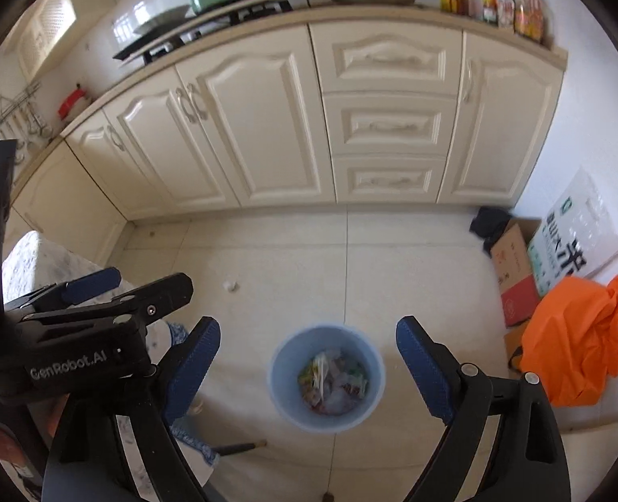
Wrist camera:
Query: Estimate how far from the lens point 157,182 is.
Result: 87.3 cm
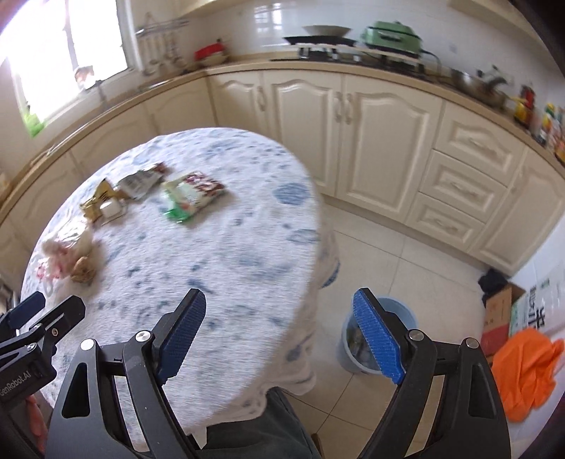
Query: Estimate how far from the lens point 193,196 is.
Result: 22.1 cm
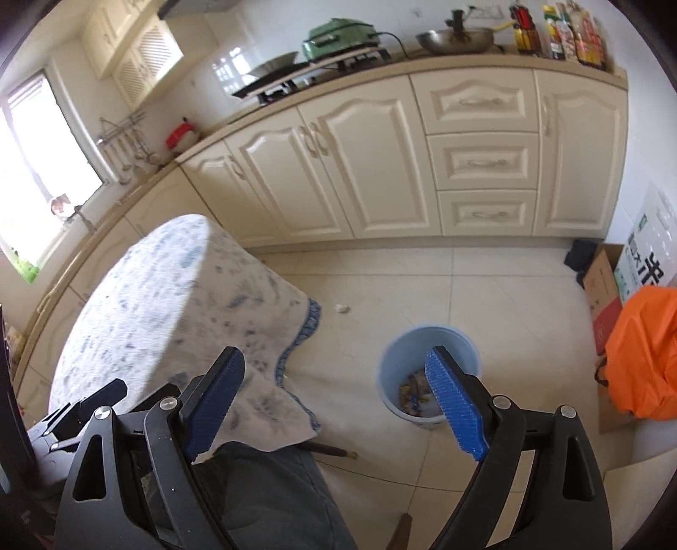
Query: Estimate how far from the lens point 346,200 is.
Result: 98.8 cm
